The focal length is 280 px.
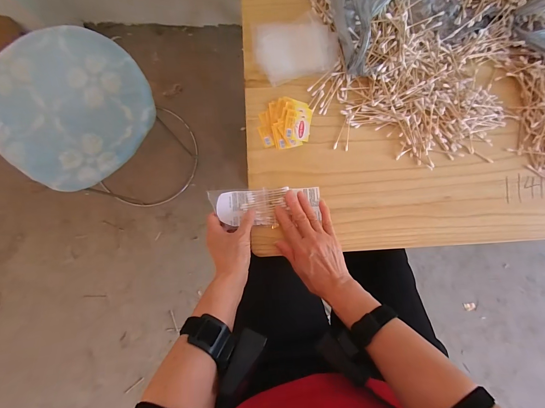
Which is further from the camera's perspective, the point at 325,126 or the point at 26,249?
the point at 26,249

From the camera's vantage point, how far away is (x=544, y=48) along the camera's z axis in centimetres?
46.1

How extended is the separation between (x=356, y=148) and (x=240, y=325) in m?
0.352

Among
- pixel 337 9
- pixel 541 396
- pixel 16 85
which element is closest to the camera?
pixel 337 9

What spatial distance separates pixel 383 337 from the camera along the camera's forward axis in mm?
320

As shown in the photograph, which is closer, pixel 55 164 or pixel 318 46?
pixel 318 46

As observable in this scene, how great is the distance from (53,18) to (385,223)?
36.88 inches

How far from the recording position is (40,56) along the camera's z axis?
50.3cm

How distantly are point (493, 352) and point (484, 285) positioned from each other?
219 millimetres

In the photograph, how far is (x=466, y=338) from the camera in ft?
3.062

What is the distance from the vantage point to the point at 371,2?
416 millimetres

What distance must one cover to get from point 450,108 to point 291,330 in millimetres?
451

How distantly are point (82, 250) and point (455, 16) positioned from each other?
1095mm

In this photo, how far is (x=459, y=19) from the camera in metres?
0.461

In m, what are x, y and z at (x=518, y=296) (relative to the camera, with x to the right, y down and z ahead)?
(0.847, 0.318, 0.959)

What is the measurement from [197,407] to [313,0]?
0.603 m

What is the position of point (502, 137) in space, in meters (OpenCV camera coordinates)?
(0.407, -0.119, 0.493)

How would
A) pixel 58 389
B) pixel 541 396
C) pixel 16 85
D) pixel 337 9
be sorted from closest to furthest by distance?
pixel 337 9, pixel 16 85, pixel 58 389, pixel 541 396

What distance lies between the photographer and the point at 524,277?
38.06 inches

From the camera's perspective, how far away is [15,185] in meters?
0.841

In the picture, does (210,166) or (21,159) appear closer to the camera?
(21,159)

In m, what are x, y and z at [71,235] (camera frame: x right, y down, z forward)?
(-0.637, 0.098, 0.881)

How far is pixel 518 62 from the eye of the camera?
0.485m
